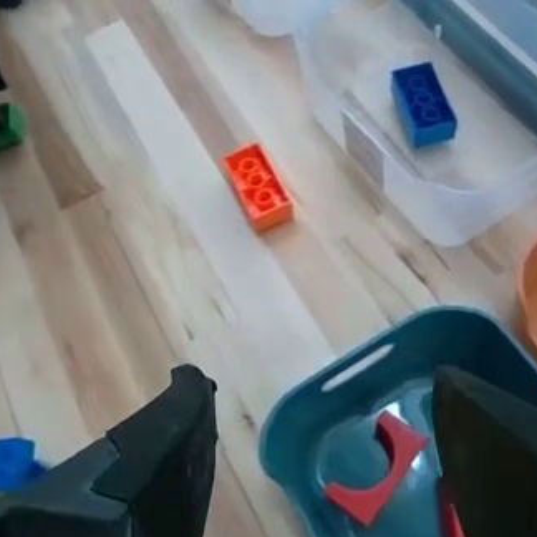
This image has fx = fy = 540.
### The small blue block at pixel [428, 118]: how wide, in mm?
38

